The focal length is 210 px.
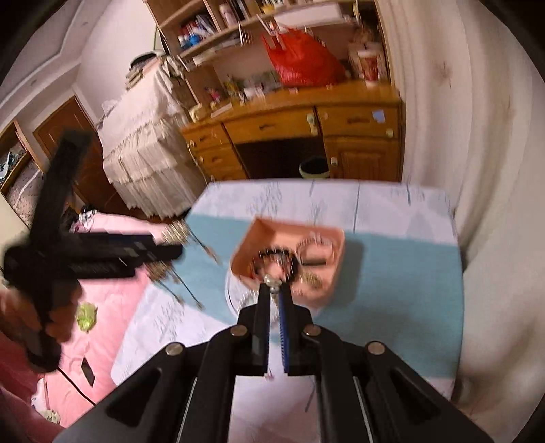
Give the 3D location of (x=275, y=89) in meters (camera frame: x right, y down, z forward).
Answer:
(0.011, -0.813, 0.966)

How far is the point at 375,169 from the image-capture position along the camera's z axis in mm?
834

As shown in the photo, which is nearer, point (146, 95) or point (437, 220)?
point (437, 220)

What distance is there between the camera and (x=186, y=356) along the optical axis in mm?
66

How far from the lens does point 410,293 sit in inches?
10.40

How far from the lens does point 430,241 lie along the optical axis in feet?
0.98

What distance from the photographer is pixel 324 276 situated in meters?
0.33

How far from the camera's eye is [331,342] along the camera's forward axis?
7.2 cm

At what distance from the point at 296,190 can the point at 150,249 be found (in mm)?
390

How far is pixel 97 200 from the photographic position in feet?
7.31

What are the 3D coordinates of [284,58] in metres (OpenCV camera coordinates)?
(0.052, -0.782, 0.684)

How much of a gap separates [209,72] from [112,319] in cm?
158.7

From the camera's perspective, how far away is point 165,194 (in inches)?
60.63

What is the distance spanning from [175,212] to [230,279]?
59.64 inches

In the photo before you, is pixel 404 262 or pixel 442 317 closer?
pixel 442 317

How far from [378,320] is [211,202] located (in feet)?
1.66

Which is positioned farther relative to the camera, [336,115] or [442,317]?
[336,115]

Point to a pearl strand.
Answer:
[273,280]
